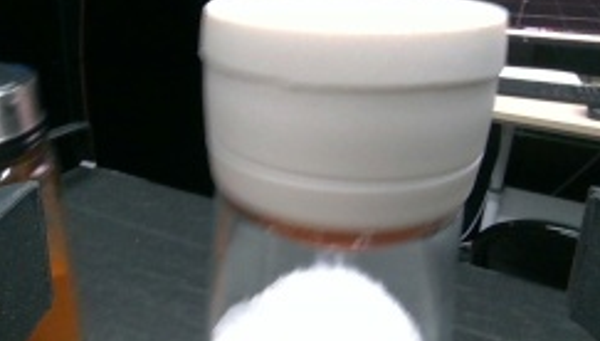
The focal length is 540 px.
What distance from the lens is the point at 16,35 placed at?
1161mm

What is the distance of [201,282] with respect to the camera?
0.247m

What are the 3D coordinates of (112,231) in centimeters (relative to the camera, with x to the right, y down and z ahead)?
(-10.1, 3.3, 28.2)

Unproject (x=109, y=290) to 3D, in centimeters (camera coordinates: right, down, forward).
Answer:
(-8.5, 5.4, 23.5)

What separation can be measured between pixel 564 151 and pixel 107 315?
1.698m

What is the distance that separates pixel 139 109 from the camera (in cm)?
133.1

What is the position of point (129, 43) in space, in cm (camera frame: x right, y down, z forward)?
(-41.1, -30.7, 126.1)

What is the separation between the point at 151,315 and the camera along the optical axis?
0.723 ft

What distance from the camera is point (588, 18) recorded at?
148.1 centimetres

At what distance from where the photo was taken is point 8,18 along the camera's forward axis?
1133mm

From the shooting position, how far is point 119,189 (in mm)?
331

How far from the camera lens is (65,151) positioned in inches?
13.15

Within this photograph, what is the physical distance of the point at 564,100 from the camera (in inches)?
51.59
